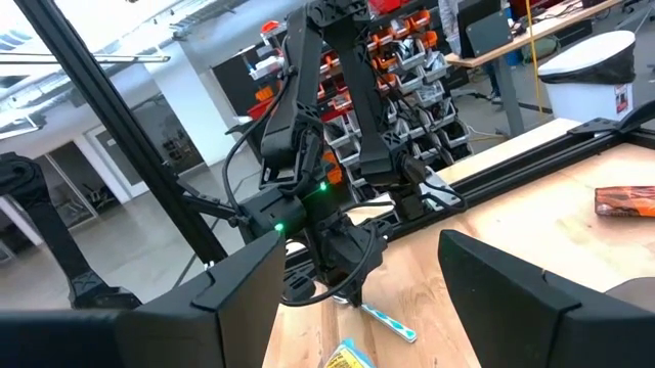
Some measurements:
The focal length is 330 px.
At what distance from the camera does pixel (570, 188) appear? Answer in metres. A rough figure will do.

It's roughly 0.5 m from the lens.

quick q: pixel (479, 16) under 1.1 m from the cam?

No.

How far off is pixel (64, 69) from whoever took this picture? Answer in metres. A rough figure will do.

Roughly 0.5 m.

How far is pixel (479, 16) from pixel (385, 53)? Answer in metres. A rough figure will do.

I get 0.6 m.

